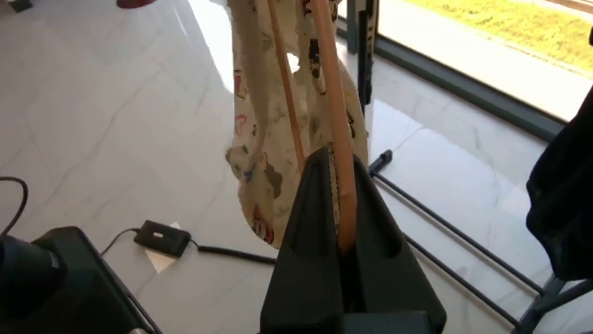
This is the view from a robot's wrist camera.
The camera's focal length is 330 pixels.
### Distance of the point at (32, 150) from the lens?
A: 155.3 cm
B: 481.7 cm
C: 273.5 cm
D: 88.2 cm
A

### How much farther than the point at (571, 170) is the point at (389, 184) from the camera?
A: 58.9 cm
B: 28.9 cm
A

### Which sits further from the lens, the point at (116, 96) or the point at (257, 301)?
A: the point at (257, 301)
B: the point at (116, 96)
B

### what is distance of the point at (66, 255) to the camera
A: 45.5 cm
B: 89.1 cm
A

